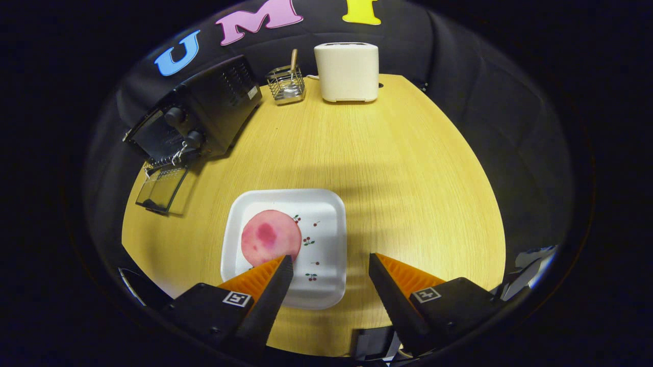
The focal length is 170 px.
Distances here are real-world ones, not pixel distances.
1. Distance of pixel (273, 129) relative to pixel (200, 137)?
152 mm
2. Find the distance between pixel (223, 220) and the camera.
221 mm
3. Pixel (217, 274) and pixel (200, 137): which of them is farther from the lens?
pixel (200, 137)
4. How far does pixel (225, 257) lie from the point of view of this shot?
177 mm
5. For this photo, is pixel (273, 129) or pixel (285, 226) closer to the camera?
pixel (285, 226)
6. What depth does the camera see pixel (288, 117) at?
324 mm
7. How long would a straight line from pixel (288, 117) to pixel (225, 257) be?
325 mm
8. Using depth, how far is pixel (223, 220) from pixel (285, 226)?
116 mm
